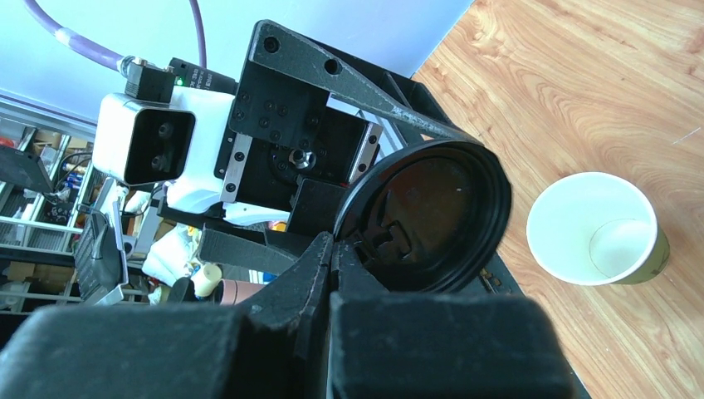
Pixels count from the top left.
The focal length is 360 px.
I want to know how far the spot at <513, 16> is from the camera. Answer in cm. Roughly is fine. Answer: 51
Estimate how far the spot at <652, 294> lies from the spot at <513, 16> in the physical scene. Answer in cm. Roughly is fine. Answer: 40
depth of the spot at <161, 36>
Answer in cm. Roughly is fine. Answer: 57
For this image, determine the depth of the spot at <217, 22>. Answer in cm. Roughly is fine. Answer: 58
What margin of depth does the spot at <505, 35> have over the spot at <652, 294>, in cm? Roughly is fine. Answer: 20
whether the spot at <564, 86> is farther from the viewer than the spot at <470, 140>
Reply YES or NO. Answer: YES
